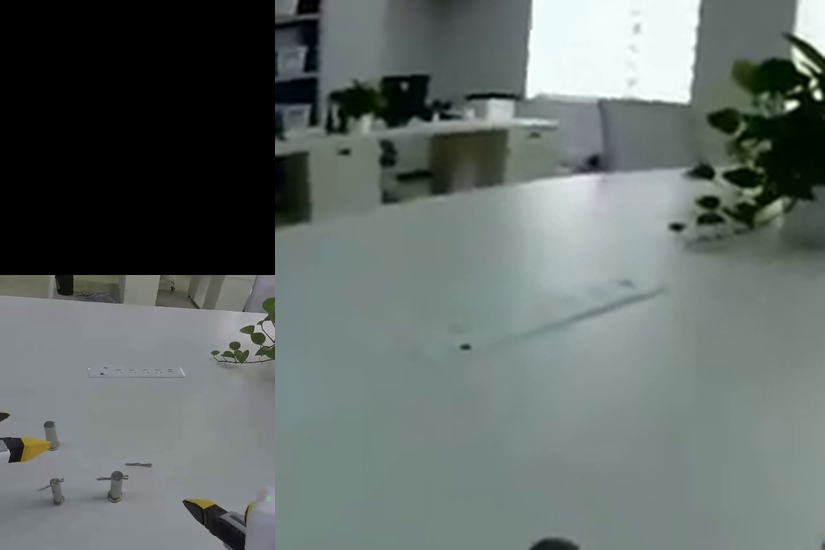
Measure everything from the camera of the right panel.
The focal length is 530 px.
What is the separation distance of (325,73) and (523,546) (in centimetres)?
530.3

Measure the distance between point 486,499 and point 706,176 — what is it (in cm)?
71.0

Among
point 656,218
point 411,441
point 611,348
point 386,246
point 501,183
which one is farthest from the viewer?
point 501,183

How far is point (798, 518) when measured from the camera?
0.834ft

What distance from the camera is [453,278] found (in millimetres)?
607

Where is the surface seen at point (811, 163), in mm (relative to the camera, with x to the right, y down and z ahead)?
(402, -188, 751)

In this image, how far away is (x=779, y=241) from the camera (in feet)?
2.678

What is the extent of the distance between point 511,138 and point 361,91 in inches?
38.36

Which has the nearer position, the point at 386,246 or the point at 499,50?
the point at 386,246

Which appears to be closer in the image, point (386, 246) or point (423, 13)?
point (386, 246)

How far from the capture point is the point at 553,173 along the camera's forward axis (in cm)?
335.6

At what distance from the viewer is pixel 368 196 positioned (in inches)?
107.76

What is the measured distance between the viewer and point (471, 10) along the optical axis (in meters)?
4.723

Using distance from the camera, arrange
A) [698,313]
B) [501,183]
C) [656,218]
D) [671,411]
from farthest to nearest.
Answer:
[501,183]
[656,218]
[698,313]
[671,411]

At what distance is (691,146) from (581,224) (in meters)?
1.042

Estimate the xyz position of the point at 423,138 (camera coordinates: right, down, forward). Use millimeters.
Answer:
(-1106, -1207, 4452)

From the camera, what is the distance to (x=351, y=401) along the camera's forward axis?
36.7 cm

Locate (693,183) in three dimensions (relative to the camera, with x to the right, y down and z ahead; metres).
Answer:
(0.348, -0.232, 1.265)

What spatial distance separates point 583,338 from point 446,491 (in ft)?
0.711

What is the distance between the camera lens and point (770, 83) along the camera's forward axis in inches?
30.90

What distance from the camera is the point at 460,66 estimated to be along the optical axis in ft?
16.310

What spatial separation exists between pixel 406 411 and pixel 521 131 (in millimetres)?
2971

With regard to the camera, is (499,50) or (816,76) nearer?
(816,76)
